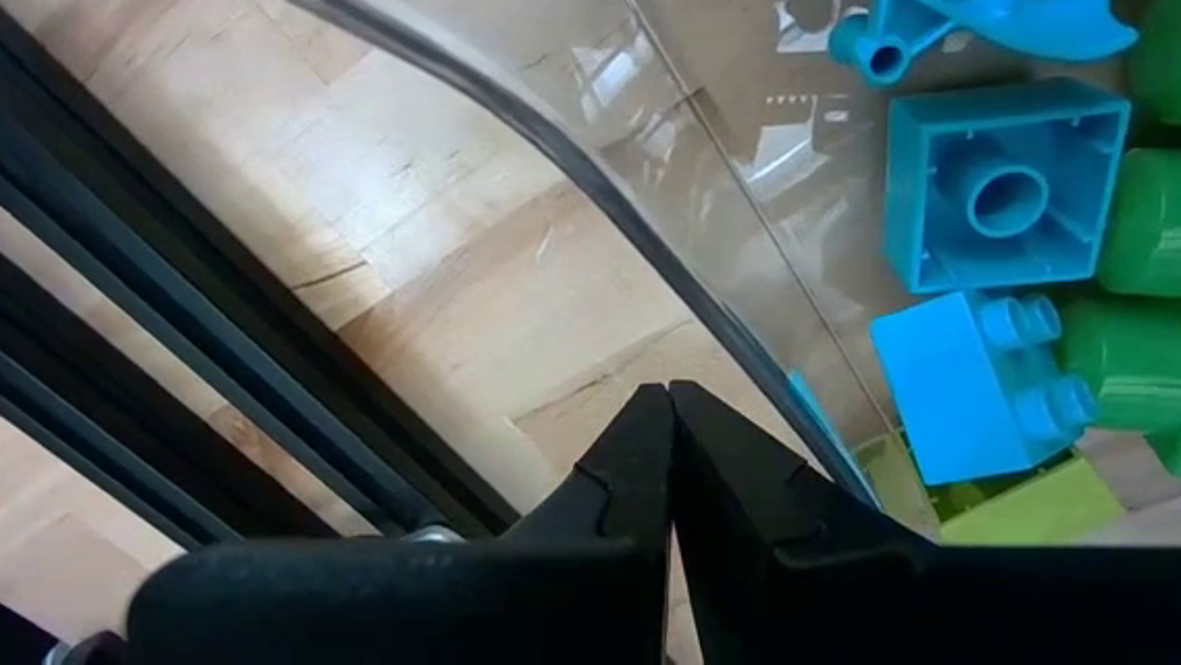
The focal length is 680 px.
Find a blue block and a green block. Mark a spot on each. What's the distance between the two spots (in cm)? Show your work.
Blue block: at (1004, 153), depth ≈ 11.9 cm
Green block: at (1171, 334), depth ≈ 12.6 cm
Offset in the image plane ≈ 4.9 cm
Depth offset = 12.6 - 11.9 = 0.7 cm
Distance = sqrt(offset in the image plane^2 + depth offset^2) = sqrt(4.9^2 + 0.7^2) = 4.9 cm
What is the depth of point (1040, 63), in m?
0.125
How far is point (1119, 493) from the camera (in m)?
0.177
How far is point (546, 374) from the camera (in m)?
0.167
